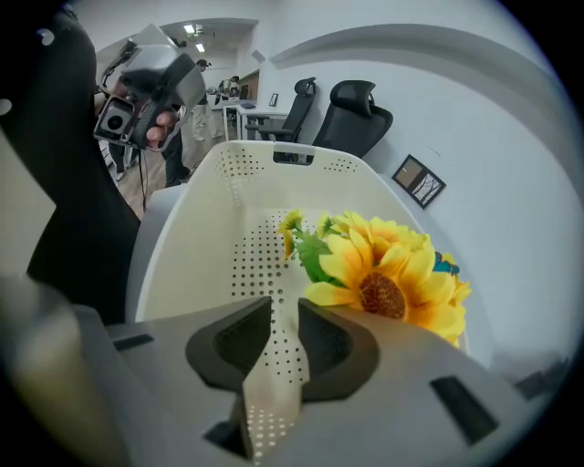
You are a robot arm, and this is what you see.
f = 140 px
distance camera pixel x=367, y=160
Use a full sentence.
The camera sees pixel x=367, y=160 at a depth of 66.5 cm.
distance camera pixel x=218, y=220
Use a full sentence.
The camera sees pixel x=218, y=220 at a depth of 18.3 cm.
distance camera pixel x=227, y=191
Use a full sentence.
The camera sees pixel x=227, y=191 at a depth of 22.1 cm.
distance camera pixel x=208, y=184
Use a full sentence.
The camera sees pixel x=208, y=184 at a depth of 14.5 cm.
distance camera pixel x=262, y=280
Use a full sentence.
The camera sees pixel x=262, y=280 at a depth of 20.1 cm.
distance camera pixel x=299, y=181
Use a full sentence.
The camera sees pixel x=299, y=181 at a depth of 24.5 cm.
